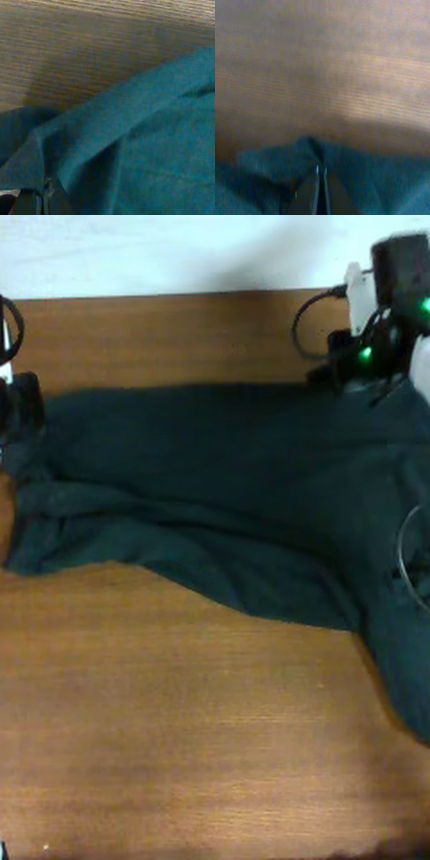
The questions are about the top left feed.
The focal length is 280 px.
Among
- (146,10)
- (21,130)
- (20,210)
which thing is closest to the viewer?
(20,210)

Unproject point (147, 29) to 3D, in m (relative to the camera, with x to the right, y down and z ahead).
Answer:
(0.026, -0.053, 0.197)

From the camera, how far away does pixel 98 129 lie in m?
0.18

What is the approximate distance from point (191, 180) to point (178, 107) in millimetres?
49

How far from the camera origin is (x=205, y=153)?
203 mm

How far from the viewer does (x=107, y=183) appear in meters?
0.18

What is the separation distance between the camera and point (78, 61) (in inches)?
7.36

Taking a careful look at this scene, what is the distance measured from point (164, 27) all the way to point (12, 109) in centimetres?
11.6

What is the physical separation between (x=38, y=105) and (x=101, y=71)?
48mm

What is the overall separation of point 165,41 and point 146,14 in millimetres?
22

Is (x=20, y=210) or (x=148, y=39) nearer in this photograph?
(x=20, y=210)

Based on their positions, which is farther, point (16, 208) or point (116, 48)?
point (116, 48)

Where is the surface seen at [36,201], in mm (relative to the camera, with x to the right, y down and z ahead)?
(-18, 25, 73)

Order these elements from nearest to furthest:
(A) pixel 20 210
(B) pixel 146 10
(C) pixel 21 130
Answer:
1. (A) pixel 20 210
2. (C) pixel 21 130
3. (B) pixel 146 10

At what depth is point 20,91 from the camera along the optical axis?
0.18 metres

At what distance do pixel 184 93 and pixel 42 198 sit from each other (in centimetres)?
14.3

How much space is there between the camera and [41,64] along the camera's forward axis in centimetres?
18.2

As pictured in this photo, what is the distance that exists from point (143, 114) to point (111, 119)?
2.2 centimetres

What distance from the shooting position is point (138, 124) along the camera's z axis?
0.19 m

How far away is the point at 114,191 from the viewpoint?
0.19 metres

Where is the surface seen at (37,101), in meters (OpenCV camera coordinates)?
(-0.046, -0.004, 0.181)

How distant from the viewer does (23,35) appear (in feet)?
0.59

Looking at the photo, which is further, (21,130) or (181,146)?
(181,146)
